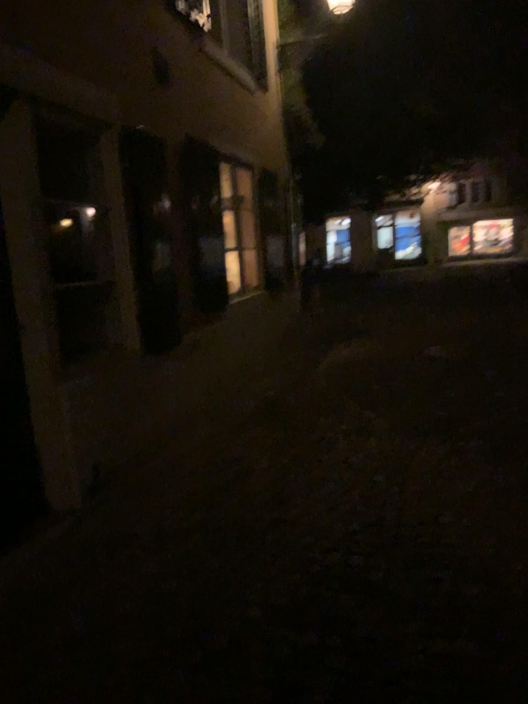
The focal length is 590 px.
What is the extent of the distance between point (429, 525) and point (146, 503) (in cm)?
159

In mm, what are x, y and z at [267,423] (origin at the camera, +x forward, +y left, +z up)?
(4570, -31, -613)

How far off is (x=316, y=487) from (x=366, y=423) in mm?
1003

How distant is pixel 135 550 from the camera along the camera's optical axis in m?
2.95

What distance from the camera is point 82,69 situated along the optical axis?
348 centimetres

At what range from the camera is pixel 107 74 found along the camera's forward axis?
371cm

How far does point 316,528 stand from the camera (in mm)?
3109

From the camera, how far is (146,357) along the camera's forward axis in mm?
4113

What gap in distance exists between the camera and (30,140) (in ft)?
9.96

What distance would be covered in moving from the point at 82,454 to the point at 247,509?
998 millimetres

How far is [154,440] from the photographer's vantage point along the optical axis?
13.7 feet

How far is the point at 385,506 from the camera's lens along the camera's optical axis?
3.29 metres

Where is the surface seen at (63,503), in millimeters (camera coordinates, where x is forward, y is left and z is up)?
(3275, 1106, -881)

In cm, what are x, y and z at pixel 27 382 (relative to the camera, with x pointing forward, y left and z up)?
(320, 128, -21)

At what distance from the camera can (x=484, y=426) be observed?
416 centimetres
